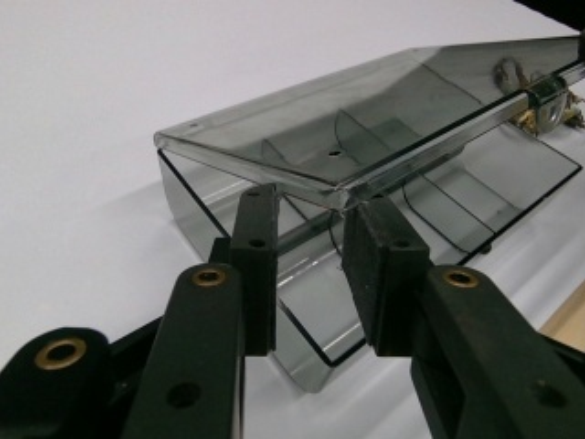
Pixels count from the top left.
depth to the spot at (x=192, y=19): 35.9 centimetres.
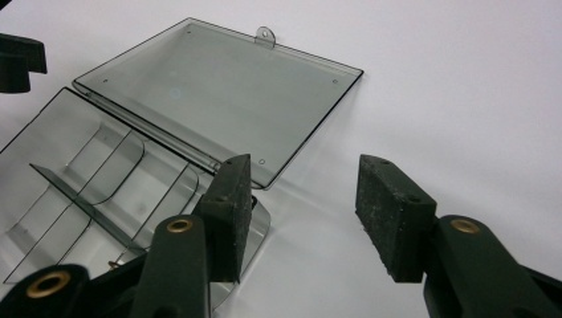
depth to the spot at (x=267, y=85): 22.9 centimetres.
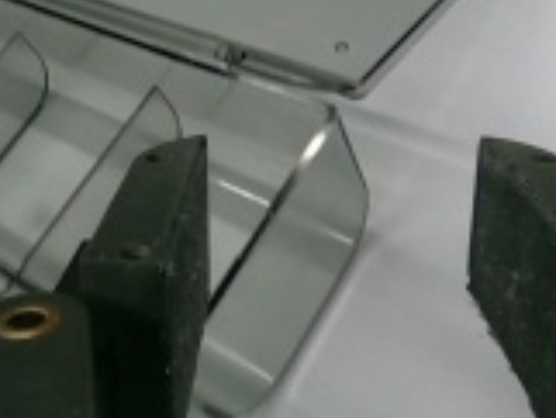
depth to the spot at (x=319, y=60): 15.9 centimetres.
